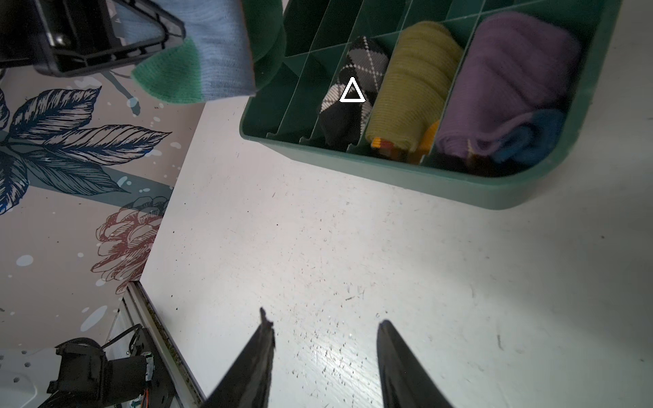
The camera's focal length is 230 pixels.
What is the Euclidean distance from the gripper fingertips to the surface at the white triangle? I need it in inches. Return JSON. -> {"result_in": 7.0}
